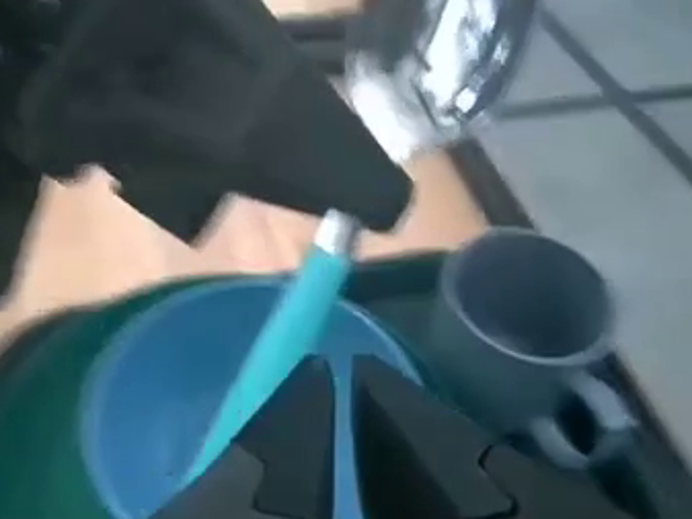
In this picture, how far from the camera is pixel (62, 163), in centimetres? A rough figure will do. 16
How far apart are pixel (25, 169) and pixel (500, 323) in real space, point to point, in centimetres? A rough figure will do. 28
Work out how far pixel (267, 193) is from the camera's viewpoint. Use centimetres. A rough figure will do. 17
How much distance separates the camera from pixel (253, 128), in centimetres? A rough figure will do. 15
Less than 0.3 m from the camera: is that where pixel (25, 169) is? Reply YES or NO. YES
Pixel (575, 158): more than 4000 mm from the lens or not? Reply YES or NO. NO
